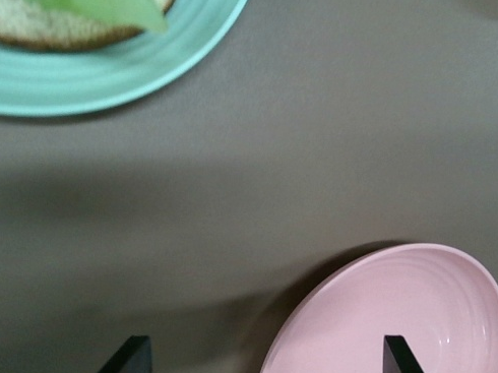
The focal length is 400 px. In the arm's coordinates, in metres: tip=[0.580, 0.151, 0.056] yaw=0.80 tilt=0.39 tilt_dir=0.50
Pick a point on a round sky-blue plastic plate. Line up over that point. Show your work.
Round sky-blue plastic plate: at (10, 81)
Going straight down, the gripper lands at: (232, 284)
Gap right in the image ≈ -0.090 m
Gap up in the image ≈ 0.110 m
Image right, in the arm's axes = (cos(yaw), sin(yaw)) = (cos(0.80), sin(0.80)) = (0.697, 0.717)
Image up, in the arm's axes = (-sin(yaw), cos(yaw)) = (-0.717, 0.697)
Move = gap right × image right + gap up × image up = -0.090 × (0.697, 0.717) + 0.110 × (-0.717, 0.697) = (-0.142, 0.012) m
Goal = tip + move = (0.580, 0.151) + (-0.142, 0.012) = (0.438, 0.163) m
Distance to move = √((-0.142)² + 0.012²) = 0.143 m
Lined up before moving (within 0.02 m)? 0.143 ≥ 0.02, so no
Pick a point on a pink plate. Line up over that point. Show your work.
Pink plate: at (428, 293)
Going straight down, the gripper lands at: (232, 284)
Gap right in the image ≈ 0.136 m
Gap up in the image ≈ -0.030 m
Image right, in the arm's axes = (cos(yaw), sin(yaw)) = (cos(0.80), sin(0.80)) = (0.697, 0.717)
Image up, in the arm's axes = (-sin(yaw), cos(yaw)) = (-0.717, 0.697)
Move = gap right × image right + gap up × image up = 0.136 × (0.697, 0.717) + (-0.030) × (-0.717, 0.697) = (0.116, 0.077) m
Goal = tip + move = (0.580, 0.151) + (0.116, 0.077) = (0.696, 0.228) m
Distance to move = √(0.116² + 0.077²) = 0.139 m
Lined up before moving (within 0.02 m)? 0.139 ≥ 0.02, so no
